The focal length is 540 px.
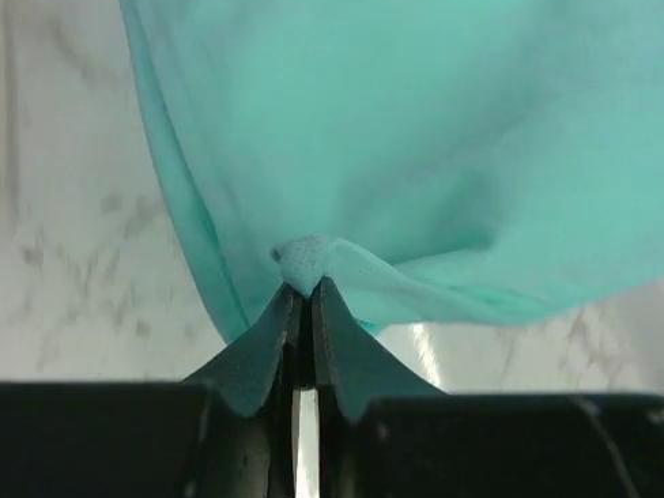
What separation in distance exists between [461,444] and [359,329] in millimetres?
73

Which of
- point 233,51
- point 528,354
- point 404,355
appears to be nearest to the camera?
point 233,51

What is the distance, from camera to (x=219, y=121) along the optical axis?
242 mm

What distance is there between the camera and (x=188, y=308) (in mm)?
397

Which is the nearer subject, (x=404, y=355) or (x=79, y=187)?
(x=79, y=187)

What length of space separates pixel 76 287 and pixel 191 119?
0.195 meters

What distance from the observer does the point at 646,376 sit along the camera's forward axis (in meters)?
0.563

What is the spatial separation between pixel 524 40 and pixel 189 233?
0.687 ft

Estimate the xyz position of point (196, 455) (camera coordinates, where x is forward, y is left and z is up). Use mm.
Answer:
(32, 8, -12)

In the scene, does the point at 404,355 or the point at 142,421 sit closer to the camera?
the point at 142,421

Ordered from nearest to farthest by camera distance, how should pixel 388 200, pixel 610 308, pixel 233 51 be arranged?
pixel 233 51 < pixel 388 200 < pixel 610 308

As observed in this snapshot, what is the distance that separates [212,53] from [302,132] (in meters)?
0.056

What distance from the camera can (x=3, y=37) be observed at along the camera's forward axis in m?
0.399

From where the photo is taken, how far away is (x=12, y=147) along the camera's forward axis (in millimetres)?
379

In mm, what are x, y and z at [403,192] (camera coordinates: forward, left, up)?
(284, -38, 30)

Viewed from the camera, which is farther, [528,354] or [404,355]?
[528,354]

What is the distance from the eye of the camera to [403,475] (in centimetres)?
3.1

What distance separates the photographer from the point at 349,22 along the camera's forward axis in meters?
0.257

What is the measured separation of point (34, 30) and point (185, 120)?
272 millimetres

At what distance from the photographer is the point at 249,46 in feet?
0.790

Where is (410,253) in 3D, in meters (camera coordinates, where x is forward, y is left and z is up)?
(0.284, -0.041, -0.002)

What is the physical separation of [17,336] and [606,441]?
38.9cm

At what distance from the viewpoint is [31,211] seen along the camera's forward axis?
0.372 meters
